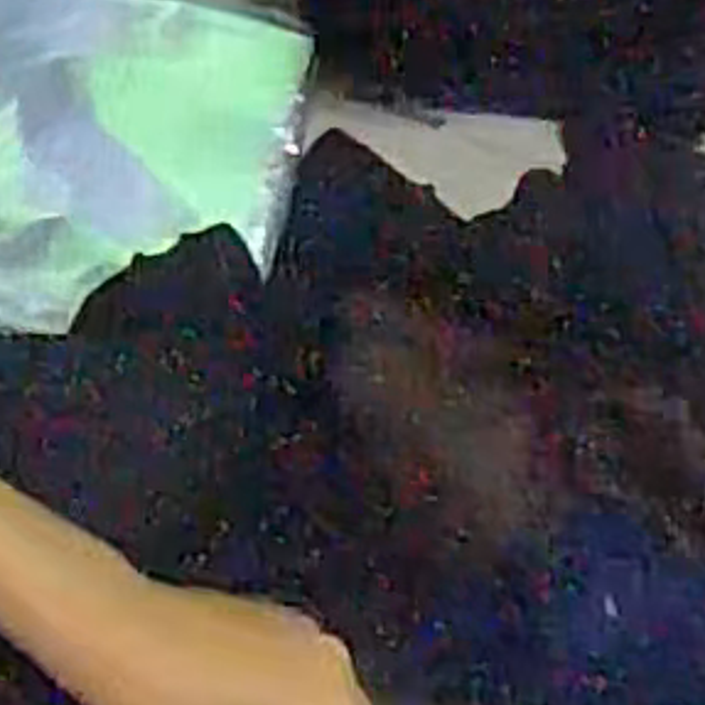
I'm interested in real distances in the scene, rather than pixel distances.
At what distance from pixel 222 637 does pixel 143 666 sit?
26 mm

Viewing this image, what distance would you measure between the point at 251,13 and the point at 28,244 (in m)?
0.183

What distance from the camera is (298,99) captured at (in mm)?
705

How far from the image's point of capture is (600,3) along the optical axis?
693 mm

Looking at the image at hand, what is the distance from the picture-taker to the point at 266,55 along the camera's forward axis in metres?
0.707

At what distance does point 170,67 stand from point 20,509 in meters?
0.348

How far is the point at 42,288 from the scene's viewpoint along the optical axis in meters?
0.627

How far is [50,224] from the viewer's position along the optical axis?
24.77 inches

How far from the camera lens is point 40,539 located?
421 millimetres

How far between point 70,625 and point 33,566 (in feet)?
0.069

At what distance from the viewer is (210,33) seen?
2.321 ft

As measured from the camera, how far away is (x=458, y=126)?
712 mm

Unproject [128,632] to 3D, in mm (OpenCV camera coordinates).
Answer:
(-68, 84, 424)

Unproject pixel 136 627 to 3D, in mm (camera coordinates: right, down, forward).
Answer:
(-66, 83, 425)

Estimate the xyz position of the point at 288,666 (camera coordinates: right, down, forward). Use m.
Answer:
(-0.020, 0.095, 0.434)

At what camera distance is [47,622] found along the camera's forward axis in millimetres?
420
